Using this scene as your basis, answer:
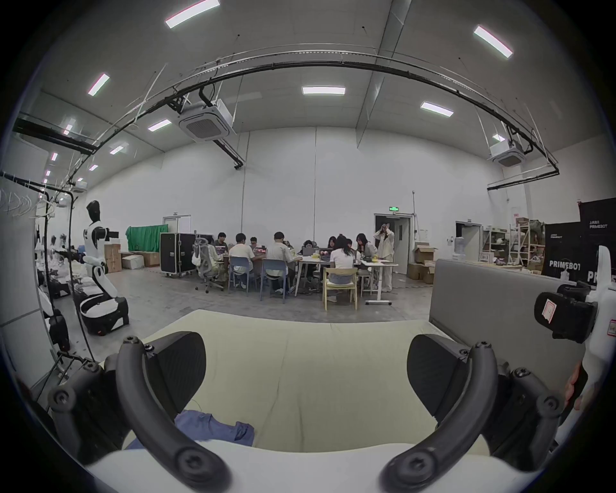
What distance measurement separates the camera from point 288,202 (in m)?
6.056

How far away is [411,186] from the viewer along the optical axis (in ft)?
19.202

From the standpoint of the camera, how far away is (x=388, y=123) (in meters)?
5.220

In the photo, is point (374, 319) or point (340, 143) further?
point (340, 143)

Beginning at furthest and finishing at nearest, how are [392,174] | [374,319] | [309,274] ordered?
[392,174], [309,274], [374,319]

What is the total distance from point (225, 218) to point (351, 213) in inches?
176.16

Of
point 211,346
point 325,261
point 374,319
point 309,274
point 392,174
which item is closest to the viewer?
point 211,346

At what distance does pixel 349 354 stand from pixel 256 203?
19.671ft

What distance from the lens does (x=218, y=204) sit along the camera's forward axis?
6.179 m

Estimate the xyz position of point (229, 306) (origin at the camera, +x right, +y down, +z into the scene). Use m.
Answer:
(-1.301, 0.981, 2.742)

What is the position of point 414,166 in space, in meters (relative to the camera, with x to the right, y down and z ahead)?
(4.071, -3.117, 5.816)

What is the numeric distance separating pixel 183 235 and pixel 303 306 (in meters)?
4.019

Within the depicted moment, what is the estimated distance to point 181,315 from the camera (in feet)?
6.907

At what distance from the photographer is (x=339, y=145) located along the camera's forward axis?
19.471 feet

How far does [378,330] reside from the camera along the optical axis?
1.146 metres

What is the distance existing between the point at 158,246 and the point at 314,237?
663.2 centimetres

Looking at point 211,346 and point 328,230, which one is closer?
point 211,346

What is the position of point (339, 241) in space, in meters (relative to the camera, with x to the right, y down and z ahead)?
(0.527, -0.100, 3.057)

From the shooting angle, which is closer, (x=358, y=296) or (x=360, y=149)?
(x=358, y=296)

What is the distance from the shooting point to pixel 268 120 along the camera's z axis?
5.441m

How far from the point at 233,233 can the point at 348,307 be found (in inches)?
191.69

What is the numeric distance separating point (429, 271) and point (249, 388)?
213.85 inches

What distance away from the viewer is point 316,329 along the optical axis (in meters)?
1.193
